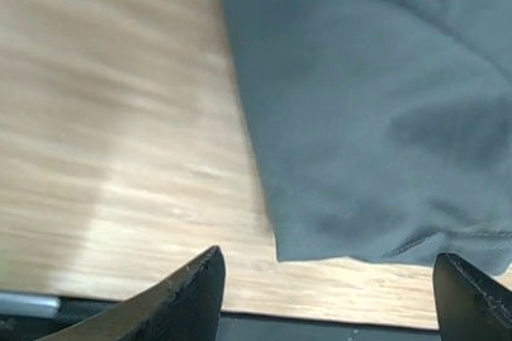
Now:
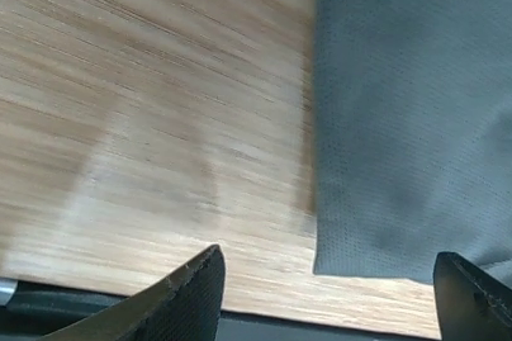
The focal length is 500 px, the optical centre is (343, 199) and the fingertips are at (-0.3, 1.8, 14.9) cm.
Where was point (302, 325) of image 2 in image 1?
[287, 320]
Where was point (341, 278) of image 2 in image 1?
[303, 266]
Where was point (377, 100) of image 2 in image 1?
[295, 121]
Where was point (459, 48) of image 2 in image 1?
[343, 76]
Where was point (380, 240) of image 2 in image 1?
[321, 226]
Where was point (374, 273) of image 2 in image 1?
[323, 254]
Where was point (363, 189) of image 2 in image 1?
[299, 187]
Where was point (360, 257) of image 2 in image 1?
[309, 242]
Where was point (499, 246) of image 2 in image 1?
[425, 223]
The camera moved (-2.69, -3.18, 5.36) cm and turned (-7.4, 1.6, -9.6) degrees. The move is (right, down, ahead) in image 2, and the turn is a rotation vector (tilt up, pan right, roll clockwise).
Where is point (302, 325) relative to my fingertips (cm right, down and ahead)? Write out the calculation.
Match in image 1: (287, 320)
Lens distortion: small
Without the rotation = (287, 320) rotated by (7.4, -1.6, 9.6) degrees = (260, 242)
Shift in y = 242 − 325 = -83 px
Pixels from centre = 242 − 199 = 43 px
Depth = (focal length × move down − pixels from centre × move ahead) ÷ shift = (500 × (-3.18) − 43 × 5.36) ÷ (-83) = (-1590 − 230.48) ÷ (-83) = -1820.48 ÷ (-83) = 21.9 cm
Right of the camera = (x − centre x) × depth ÷ focal length = (302 − 343) × 21.9 ÷ 500 = -1.8 cm
Down from the camera = (y − centre y) × depth ÷ focal length = (325 − 199) × 21.9 ÷ 500 = 5.5 cm
Offset = (right, down, depth) − fingertips = (-1.8, 5.5, 21.9) − (-0.3, 1.8, 14.9) = (-1.5, 3.7, 7.0) cm
Between the fingers? no
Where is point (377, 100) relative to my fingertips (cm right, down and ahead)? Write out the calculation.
Match in image 1: (295, 121)
Lens distortion: small
Without the rotation = (295, 121) rotated by (7.4, -1.6, 9.6) degrees = (299, 45)
Shift in x = 299 − 377 = -78 px
Pixels from centre = 299 − 343 = -44 px
Depth = (focal length × move right − pixels from centre × move ahead) ÷ shift = (500 × (-2.69) − (-44) × 5.36) ÷ (-78) = (-1345 − (-235.84)) ÷ (-78) = -1109.16 ÷ (-78) = 14.2 cm
Right of the camera = (x − centre x) × depth ÷ focal length = (377 − 343) × 14.2 ÷ 500 = 1.0 cm
Down from the camera = (y − centre y) × depth ÷ focal length = (100 − 199) × 14.2 ÷ 500 = -2.8 cm
Offset = (right, down, depth) − fingertips = (1.0, -2.8, 14.2) − (-0.3, 1.8, 14.9) = (1.3, -4.6, -0.7) cm
Between the fingers? no
